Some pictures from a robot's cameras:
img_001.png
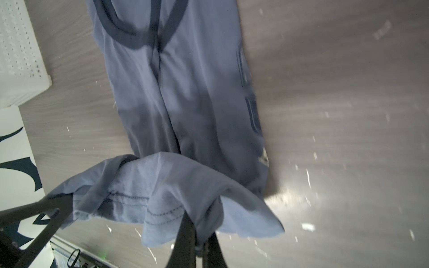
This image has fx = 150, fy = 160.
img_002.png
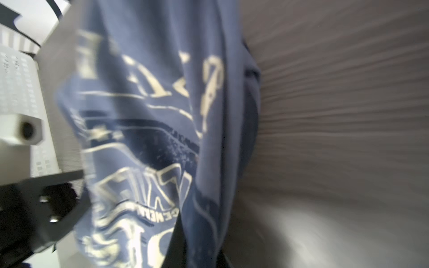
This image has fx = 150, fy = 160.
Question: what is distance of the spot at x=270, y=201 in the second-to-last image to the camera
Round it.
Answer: 0.19m

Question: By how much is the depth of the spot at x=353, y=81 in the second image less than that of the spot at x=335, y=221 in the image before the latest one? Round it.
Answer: 0.09m

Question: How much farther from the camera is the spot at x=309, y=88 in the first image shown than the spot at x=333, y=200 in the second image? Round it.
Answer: 0.07m

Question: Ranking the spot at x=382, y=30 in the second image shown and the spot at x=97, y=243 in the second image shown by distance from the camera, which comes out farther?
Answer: the spot at x=97, y=243 in the second image shown

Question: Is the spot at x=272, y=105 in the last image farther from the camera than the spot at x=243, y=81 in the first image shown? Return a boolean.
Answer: false

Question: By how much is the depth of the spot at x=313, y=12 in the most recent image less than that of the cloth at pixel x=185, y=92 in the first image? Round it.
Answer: 0.12m

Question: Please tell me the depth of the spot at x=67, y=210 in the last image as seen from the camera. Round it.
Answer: 0.15m

